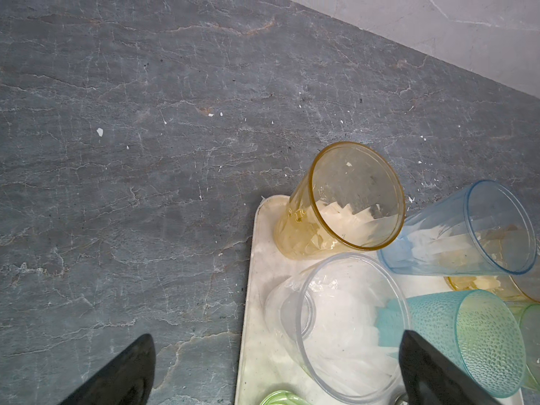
Question: What's the offset between my fingertips and the tray at column 268, row 371, per axis of my own frame?
Options: left by 1.1cm, up by 17.1cm and forward by 9.9cm | left by 1.1cm, down by 17.1cm and forward by 9.9cm
Answer: left by 1.1cm, down by 17.1cm and forward by 9.9cm

Question: How far forward is the translucent teal dotted tumbler at column 466, row 322, measured from the fingertips along where the gripper points?
Options: 4.9cm | 8.6cm
Answer: 8.6cm

Question: How far to go forward till I'm level with the pale blue tumbler at column 471, row 234?
Options: 11.8cm | 18.5cm
Answer: 11.8cm

